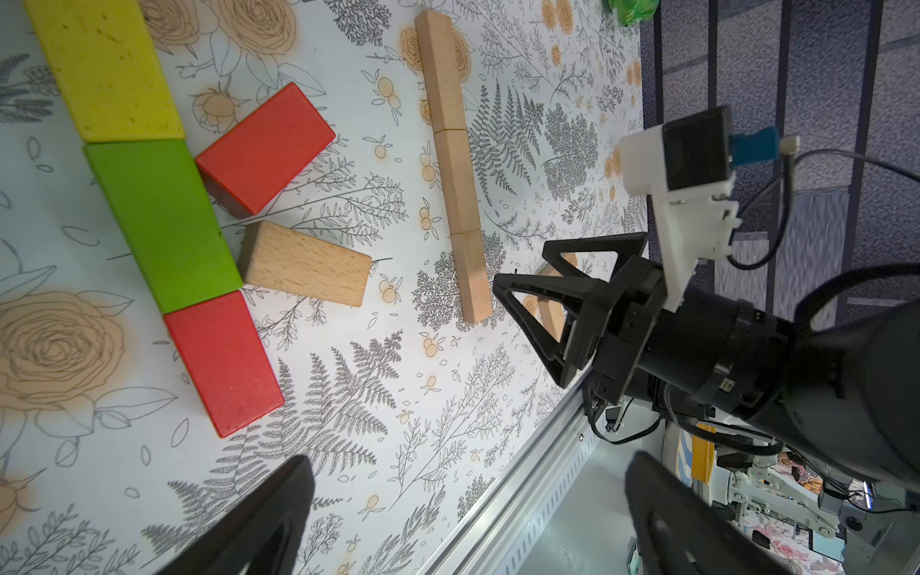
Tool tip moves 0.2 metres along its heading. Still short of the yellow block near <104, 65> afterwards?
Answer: Nope.
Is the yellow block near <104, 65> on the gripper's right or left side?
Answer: The side of the gripper that the yellow block near <104, 65> is on is the left.
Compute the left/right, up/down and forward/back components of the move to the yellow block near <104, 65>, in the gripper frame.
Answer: The TCP reaches the yellow block near <104, 65> after a tool-frame translation of 0.127 metres left, 0.101 metres up and 0.072 metres forward.
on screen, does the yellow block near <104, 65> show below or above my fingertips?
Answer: The yellow block near <104, 65> appears above the fingertips in the photo.
